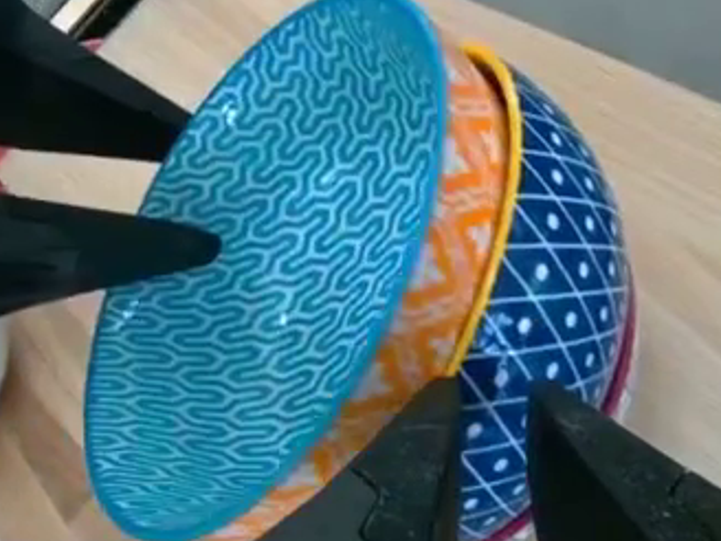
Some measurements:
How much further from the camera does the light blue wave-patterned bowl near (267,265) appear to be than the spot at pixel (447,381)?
~10 cm
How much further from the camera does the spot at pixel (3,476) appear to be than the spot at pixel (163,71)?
~13 cm
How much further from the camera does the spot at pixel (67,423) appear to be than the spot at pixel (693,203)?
~30 cm
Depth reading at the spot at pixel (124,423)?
~18 cm
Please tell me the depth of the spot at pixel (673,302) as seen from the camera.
~21 cm
